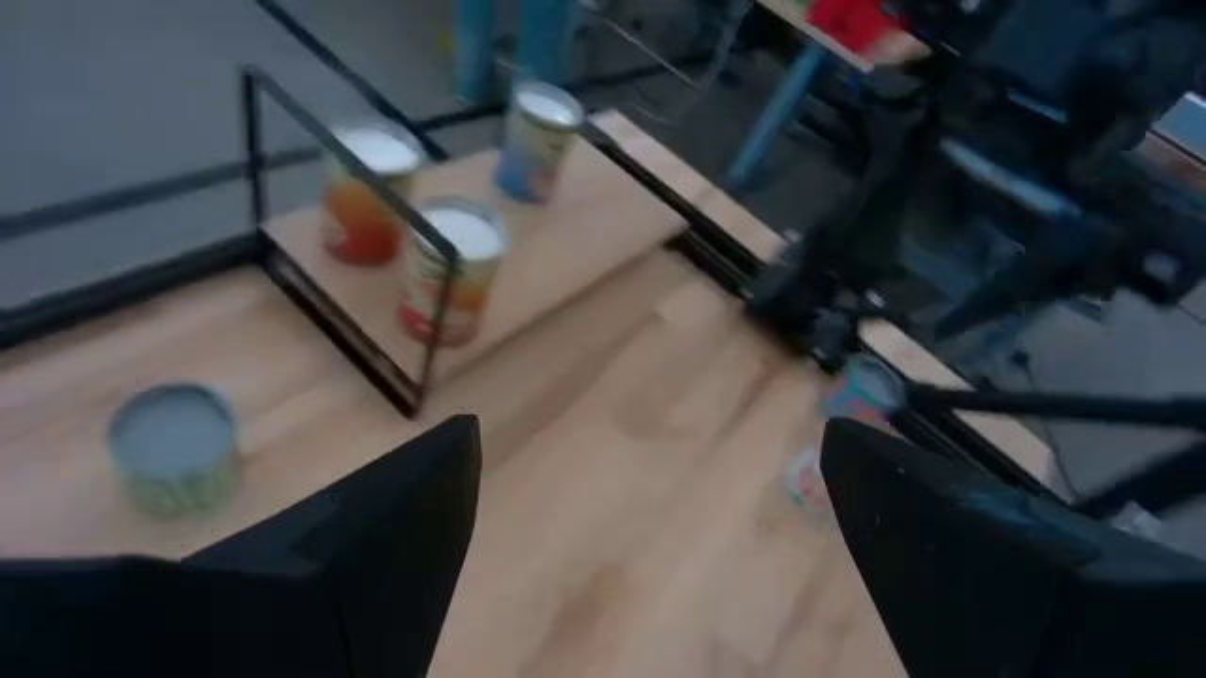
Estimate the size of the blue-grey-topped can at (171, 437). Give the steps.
Real span ≈ 8.1 cm
Opposite edges: (160, 386), (189, 512)
Apparent span = sqrt((189 - 160)^2 + (512 - 386)^2) = 129 px
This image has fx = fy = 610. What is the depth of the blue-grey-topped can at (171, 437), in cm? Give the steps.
Depth = focal length * real span / apparent span = 610 * 8.1 / 129 = 38.3 cm
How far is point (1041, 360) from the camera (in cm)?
239.8
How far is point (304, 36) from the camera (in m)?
2.345
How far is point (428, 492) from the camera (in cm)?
8.1
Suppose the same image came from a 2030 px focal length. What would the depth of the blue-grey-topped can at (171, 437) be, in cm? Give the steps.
Depth = focal length * real span / apparent span = 2030 * 8.1 / 129 = 127.5 cm
